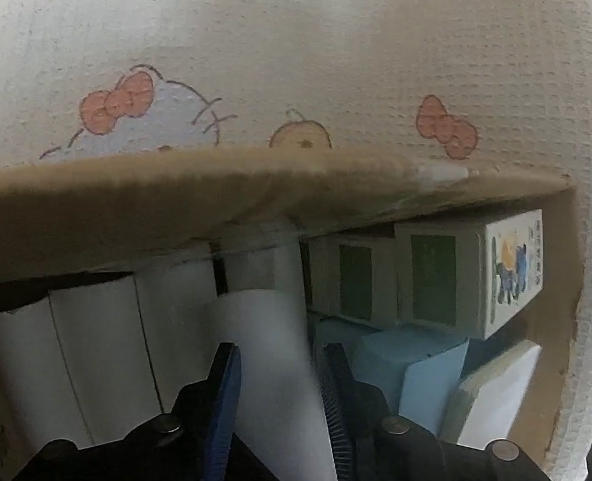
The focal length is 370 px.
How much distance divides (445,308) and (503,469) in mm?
98

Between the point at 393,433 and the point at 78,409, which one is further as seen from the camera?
the point at 78,409

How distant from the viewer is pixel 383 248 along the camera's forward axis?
0.582ft

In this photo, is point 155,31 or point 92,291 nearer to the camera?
point 92,291

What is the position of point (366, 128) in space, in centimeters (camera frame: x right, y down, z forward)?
(5.7, -9.1, 28.7)

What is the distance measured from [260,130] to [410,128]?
11.5cm

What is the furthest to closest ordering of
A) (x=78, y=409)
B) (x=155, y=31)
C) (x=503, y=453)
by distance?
(x=155, y=31)
(x=78, y=409)
(x=503, y=453)

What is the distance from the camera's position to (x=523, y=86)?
0.669 ft

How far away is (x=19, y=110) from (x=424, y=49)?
0.28 meters

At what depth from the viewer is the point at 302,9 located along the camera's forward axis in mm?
257

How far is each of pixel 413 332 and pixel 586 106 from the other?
185mm

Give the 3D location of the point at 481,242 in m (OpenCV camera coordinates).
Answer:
(0.076, 0.000, 0.138)

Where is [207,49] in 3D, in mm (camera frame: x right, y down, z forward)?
(-59, -131, 224)

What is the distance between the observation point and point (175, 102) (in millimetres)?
216

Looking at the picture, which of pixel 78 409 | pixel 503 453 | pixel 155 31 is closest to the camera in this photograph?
pixel 503 453

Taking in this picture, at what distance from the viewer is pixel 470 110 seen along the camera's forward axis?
238 millimetres

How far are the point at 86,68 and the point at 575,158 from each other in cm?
30.7

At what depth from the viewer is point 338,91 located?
28.2cm

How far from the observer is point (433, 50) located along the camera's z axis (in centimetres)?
24.5

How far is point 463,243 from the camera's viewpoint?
144mm

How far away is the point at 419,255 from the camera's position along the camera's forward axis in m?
0.16

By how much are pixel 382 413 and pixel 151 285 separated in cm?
13.3

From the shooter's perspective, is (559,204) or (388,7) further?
(388,7)
